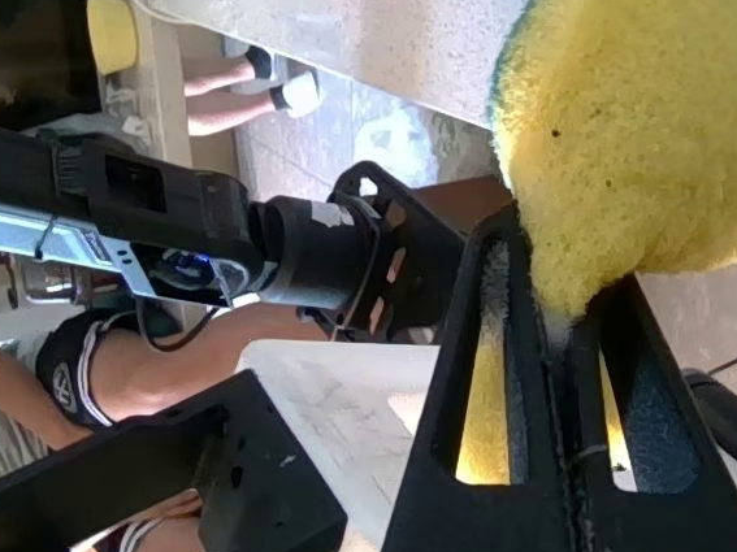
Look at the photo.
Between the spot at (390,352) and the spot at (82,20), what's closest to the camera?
The spot at (390,352)
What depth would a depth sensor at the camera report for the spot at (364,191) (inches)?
29 inches
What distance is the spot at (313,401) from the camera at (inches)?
13 inches
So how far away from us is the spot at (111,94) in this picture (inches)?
57 inches
